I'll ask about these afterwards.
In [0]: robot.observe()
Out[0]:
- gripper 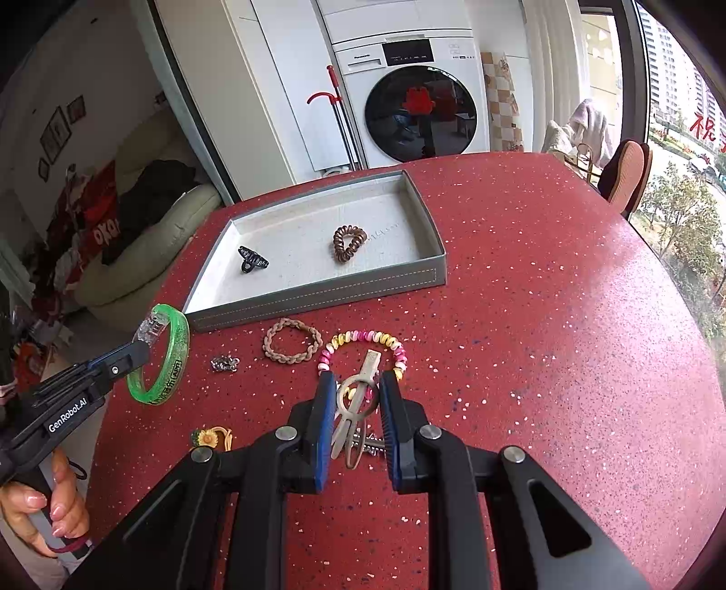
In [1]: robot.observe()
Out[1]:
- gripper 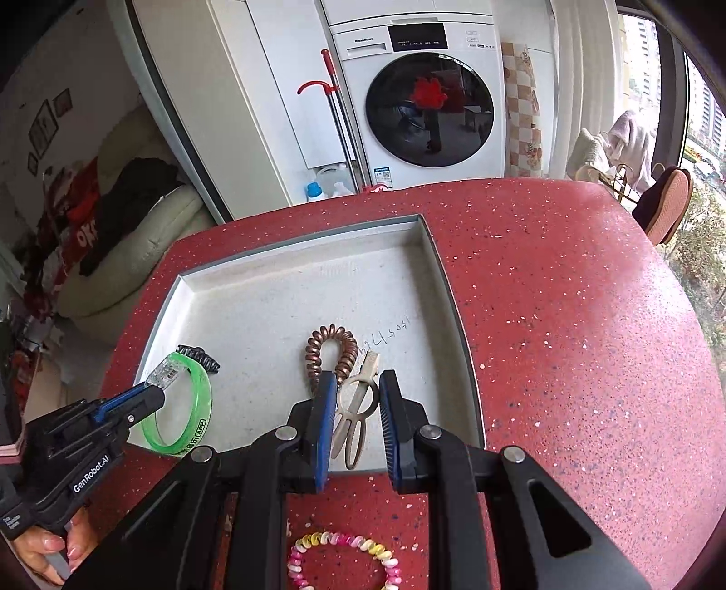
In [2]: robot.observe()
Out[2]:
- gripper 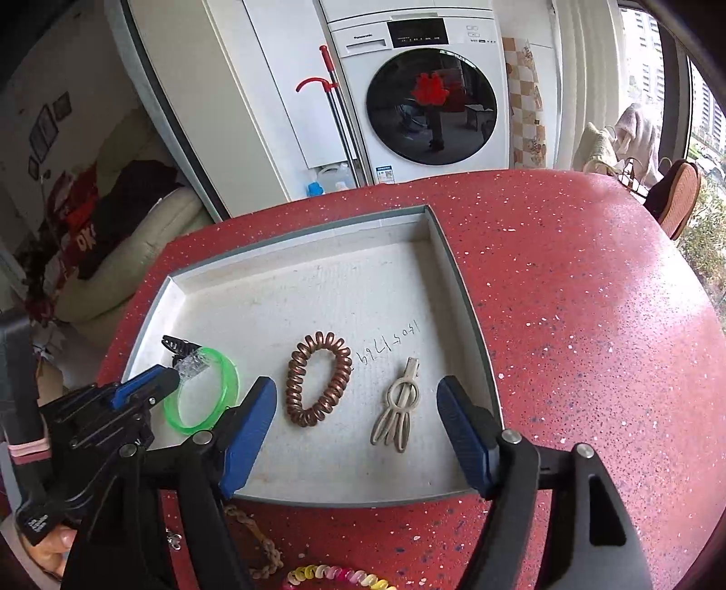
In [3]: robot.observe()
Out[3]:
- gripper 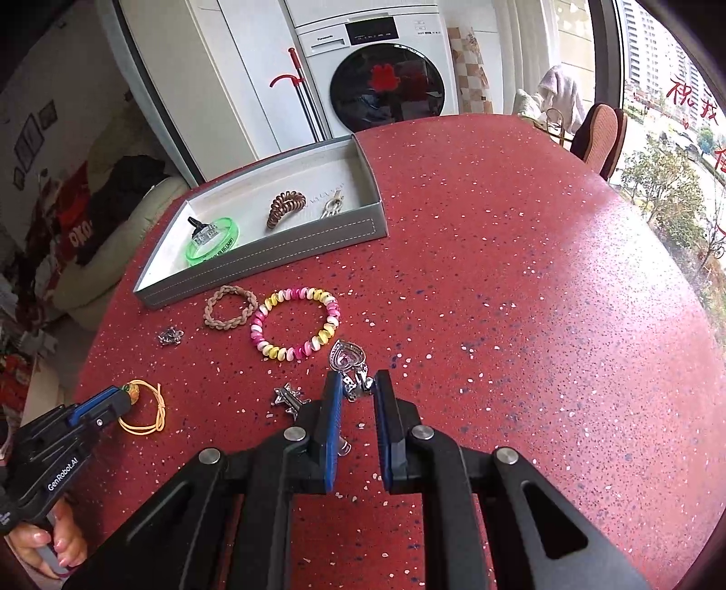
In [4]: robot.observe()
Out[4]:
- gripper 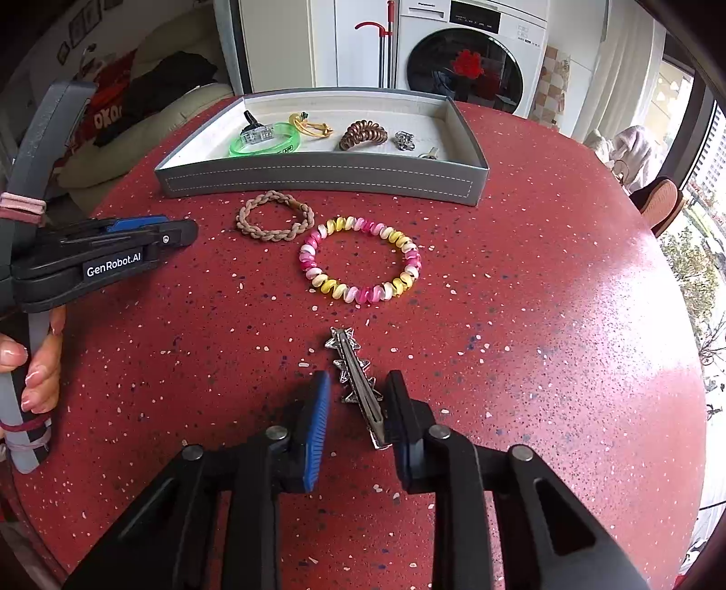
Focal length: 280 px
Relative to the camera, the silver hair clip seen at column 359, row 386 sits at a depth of 12.4 cm.
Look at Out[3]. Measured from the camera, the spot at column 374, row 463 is 13.8 cm away.
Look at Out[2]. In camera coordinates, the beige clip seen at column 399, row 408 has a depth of 15.2 cm.
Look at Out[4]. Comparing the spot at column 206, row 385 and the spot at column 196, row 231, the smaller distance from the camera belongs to the spot at column 206, row 385.
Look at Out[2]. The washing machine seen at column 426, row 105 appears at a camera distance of 79.8 cm.
